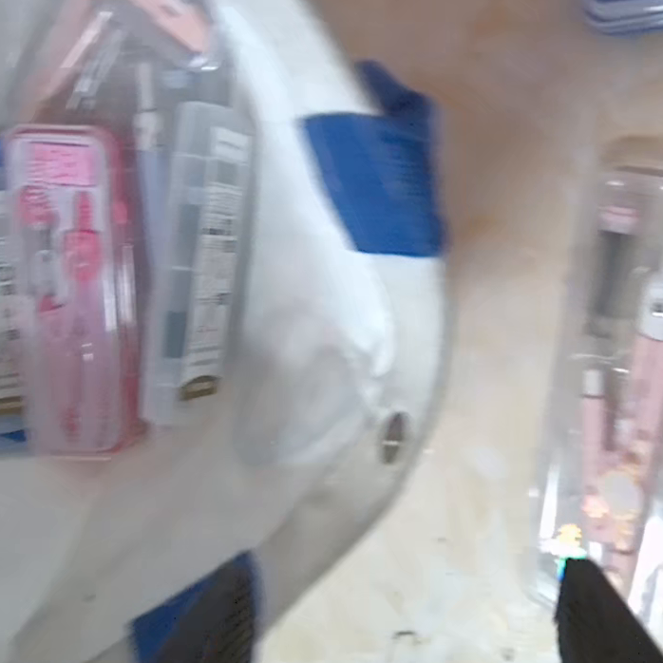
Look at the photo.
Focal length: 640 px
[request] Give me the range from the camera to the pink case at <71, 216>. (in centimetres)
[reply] 28.8 centimetres
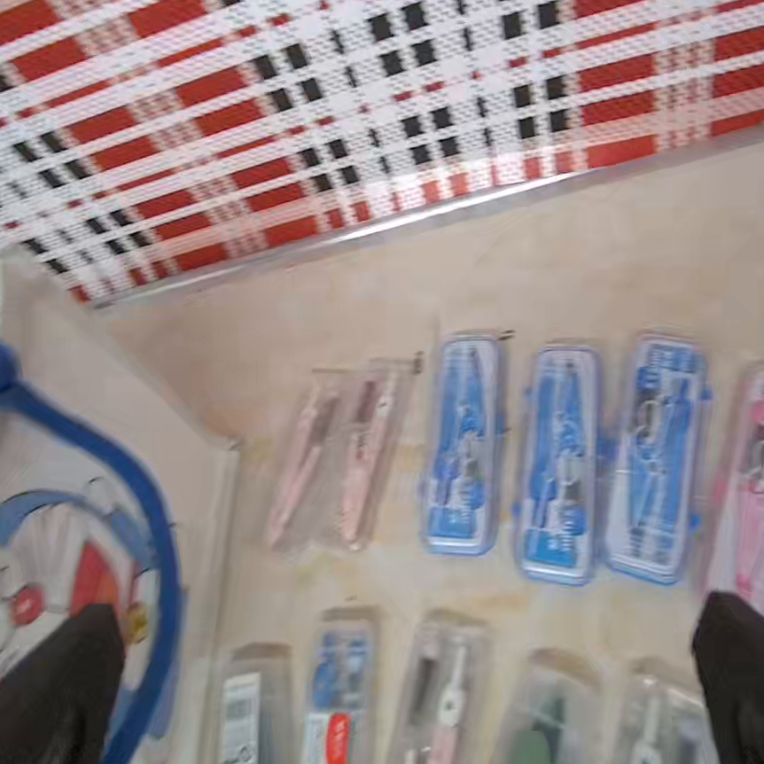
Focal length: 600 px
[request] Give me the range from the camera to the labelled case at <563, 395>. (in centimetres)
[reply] 43.6 centimetres
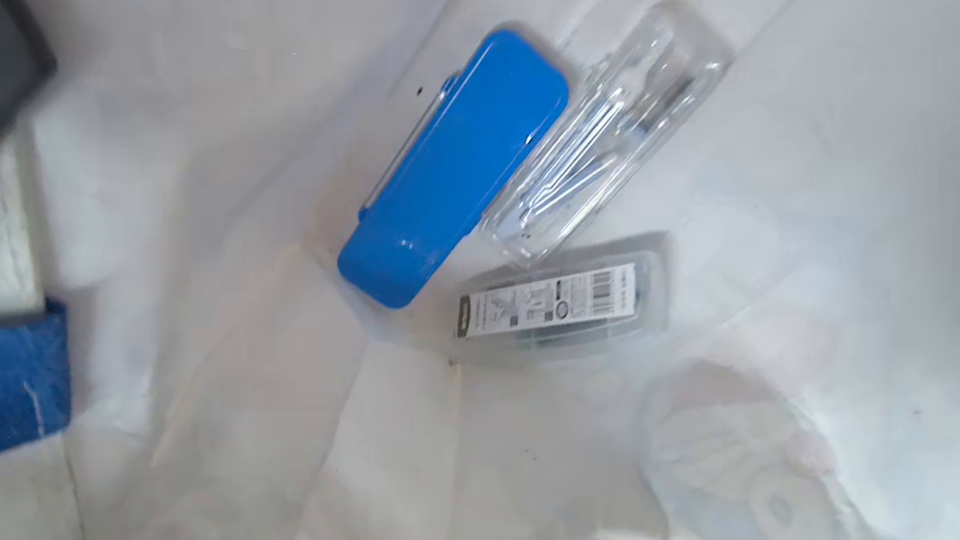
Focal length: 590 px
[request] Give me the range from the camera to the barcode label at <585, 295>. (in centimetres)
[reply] 28.3 centimetres
